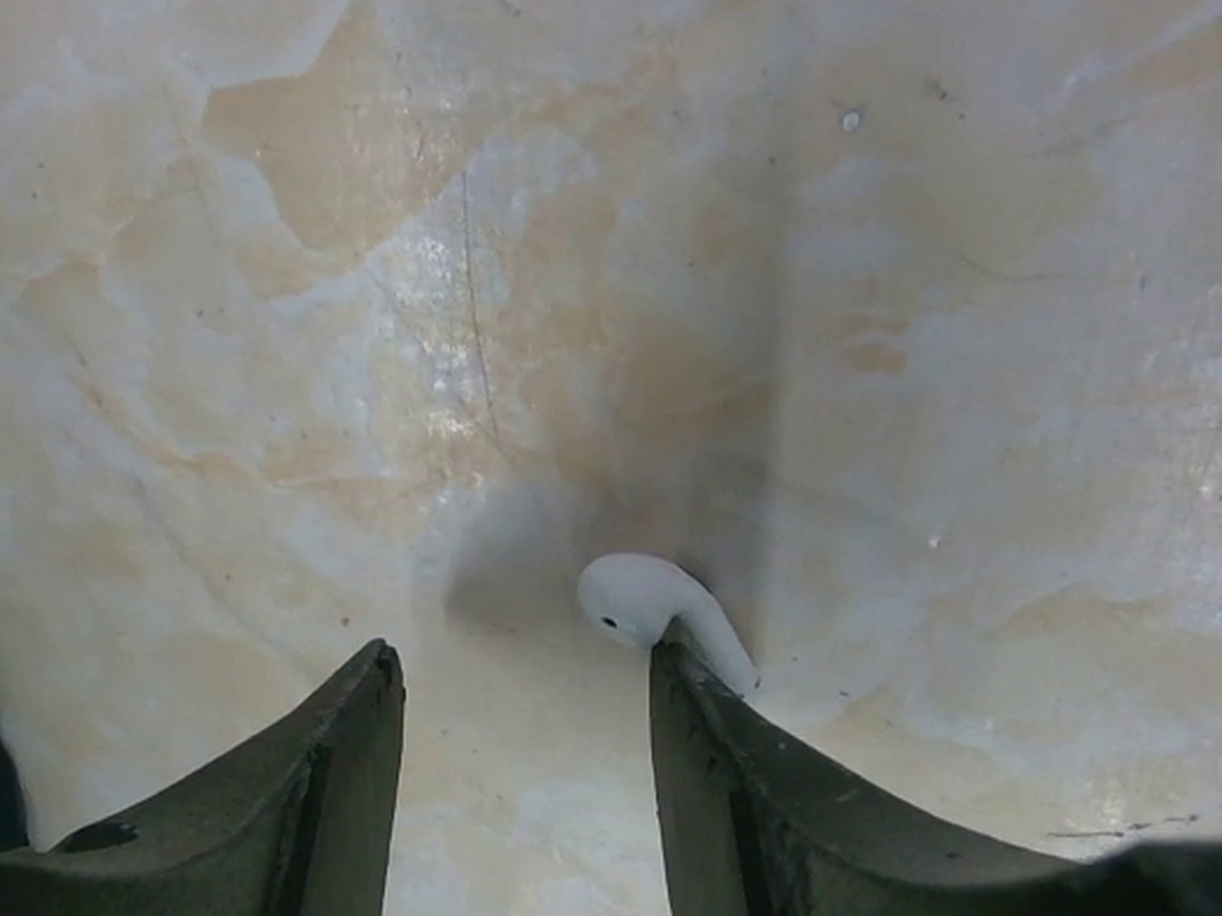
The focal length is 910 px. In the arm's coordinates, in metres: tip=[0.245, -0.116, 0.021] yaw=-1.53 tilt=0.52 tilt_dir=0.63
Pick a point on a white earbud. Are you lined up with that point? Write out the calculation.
White earbud: pixel (631, 594)
Spot straight below the gripper: (544, 640)
Error right in the image: about 0.016 m
Error up in the image: about 0.012 m
Image right, in the arm's axes = (cos(yaw), sin(yaw)) = (cos(-1.53), sin(-1.53)) = (0.041, -0.999)
Image up, in the arm's axes = (-sin(yaw), cos(yaw)) = (0.999, 0.041)
Move = error right * image right + error up * image up = 0.016 * (0.041, -0.999) + 0.012 * (0.999, 0.041) = (0.013, -0.015) m
New position = tip + move = (0.245, -0.116) + (0.013, -0.015) = (0.258, -0.131) m
Length of the move = sqrt(0.013^2 + (-0.015)^2) = 0.01985 m
Lined up (within 0.02 m)? 0.01985 < 0.02, so yes
